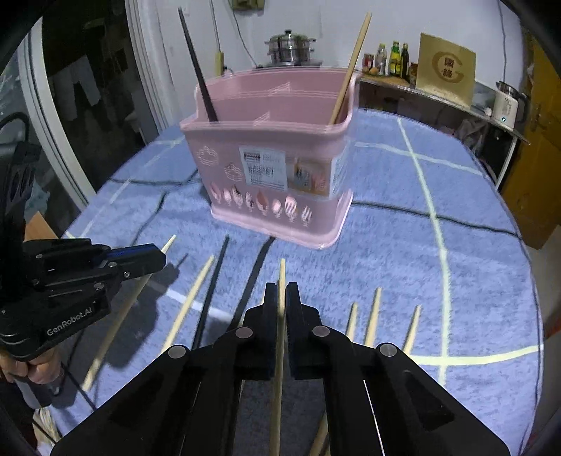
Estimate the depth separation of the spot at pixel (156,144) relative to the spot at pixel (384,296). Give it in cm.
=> 29.3 cm
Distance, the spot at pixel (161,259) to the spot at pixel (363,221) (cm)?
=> 18.9 cm
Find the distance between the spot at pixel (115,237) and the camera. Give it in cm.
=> 23.5 cm
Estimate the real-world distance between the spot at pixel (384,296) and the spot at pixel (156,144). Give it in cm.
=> 56.2 cm
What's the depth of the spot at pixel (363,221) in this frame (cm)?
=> 20.5 cm
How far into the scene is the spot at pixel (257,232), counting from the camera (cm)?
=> 20.9 cm
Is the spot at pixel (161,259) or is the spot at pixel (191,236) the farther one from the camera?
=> The spot at pixel (191,236)
